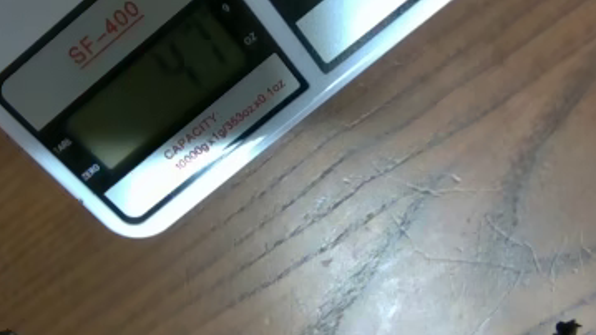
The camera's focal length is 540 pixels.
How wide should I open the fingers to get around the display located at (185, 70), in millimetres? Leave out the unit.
21
